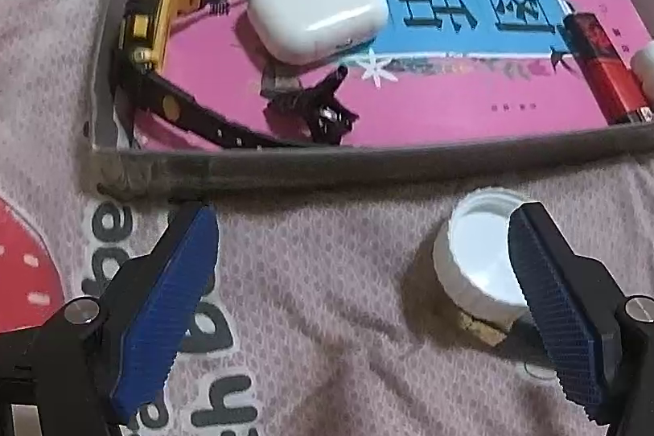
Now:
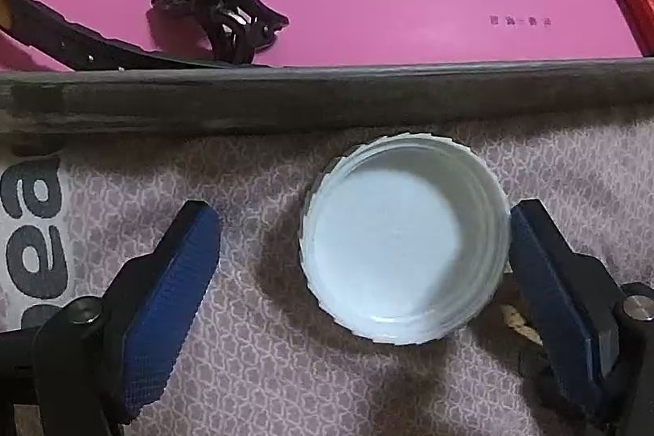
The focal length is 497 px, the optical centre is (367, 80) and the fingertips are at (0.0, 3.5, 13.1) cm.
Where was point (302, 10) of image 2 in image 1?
[365, 108]
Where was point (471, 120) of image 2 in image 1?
[479, 176]
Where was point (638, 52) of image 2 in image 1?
[604, 122]
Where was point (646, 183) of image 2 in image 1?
[616, 216]
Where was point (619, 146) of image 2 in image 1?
[593, 190]
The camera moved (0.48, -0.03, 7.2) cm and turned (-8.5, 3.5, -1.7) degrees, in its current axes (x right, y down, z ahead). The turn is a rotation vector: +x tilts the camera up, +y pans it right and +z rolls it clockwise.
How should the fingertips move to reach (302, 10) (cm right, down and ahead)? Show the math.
Same point in image 1: (365, 108)
Lens distortion: small
Corrected for the turn = (365, 108) rotated by (8.5, -3.5, 1.7) degrees = (335, 34)
Disparity in x = 335 - 302 = 33 px
Pixels from centre = 335 - 367 = -32 px
Depth = (focal length * move right - pixels from centre * move ahead) / disparity = (497 * 0.48 - (-32) * 7.2) / 33 = (238.56 - (-230.4)) / 33 = 468.96 / 33 = 14.2 cm
Right of the camera = (x - centre x) * depth / focal length = (302 - 367) * 14.2 / 497 = -1.9 cm
Down from the camera = (y - centre y) * depth / focal length = (10 - 80) * 14.2 / 497 = -2.0 cm
Offset = (right, down, depth) - fingertips = (-1.9, -2.0, 14.2) - (0.0, 3.5, 13.1) = (-1.9, -5.5, 1.1) cm
Is that point where the fingertips would close? no
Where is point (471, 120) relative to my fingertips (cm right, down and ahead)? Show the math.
Same point in image 1: (479, 176)
Lens distortion: too large to triangulate
Depth ≈ 13.5 cm
Right of the camera = (x - centre x) * depth / focal length = (471 - 367) * 13.5 / 497 = 2.8 cm
Down from the camera = (y - centre y) * depth / focal length = (120 - 80) * 13.5 / 497 = 1.1 cm
Offset = (right, down, depth) - fingertips = (2.8, 1.1, 13.5) - (0.0, 3.5, 13.1) = (2.8, -2.4, 0.4) cm
Is that point where the fingertips would close? no
